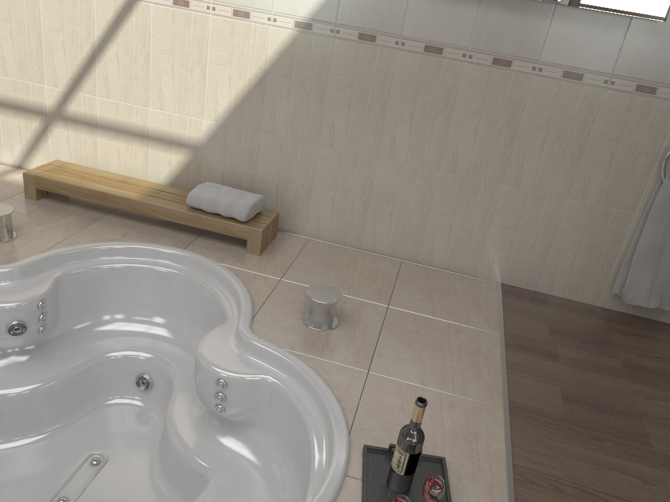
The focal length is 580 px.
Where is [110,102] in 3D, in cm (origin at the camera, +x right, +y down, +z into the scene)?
(-117, -78, 304)

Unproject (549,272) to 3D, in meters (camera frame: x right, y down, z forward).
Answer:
(1.06, 0.10, 2.86)

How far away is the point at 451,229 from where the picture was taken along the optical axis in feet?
9.47

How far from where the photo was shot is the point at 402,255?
118 inches

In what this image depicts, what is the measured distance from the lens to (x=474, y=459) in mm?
1802

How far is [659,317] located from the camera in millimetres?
2822

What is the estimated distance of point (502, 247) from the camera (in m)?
2.86

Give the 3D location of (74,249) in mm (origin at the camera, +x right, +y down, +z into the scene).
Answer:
(-1147, -7, 2553)

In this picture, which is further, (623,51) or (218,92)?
(218,92)

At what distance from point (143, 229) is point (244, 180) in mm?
567

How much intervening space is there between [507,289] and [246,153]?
1.48 metres

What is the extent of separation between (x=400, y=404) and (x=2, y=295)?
5.23ft

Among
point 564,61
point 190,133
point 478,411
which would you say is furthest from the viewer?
point 190,133

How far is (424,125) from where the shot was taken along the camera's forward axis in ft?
8.91

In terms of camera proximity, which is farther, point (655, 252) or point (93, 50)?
point (93, 50)

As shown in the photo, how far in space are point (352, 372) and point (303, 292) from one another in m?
0.56

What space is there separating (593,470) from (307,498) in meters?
0.91

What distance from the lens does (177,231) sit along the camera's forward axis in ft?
9.54

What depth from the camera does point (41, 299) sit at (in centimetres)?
234

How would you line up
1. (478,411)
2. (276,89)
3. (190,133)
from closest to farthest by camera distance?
1. (478,411)
2. (276,89)
3. (190,133)

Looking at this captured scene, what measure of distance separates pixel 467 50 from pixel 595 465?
1730mm

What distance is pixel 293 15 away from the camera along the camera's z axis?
104 inches

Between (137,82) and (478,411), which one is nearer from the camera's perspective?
(478,411)
